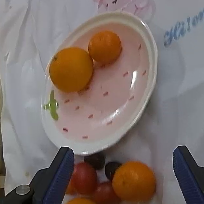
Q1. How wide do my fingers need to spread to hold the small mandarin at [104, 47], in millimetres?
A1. 45 mm

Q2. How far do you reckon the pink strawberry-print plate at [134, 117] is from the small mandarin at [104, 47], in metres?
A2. 0.104 m

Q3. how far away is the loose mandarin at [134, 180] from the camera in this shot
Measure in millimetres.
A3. 173 mm

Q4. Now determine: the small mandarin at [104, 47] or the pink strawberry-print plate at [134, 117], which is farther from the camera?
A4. the small mandarin

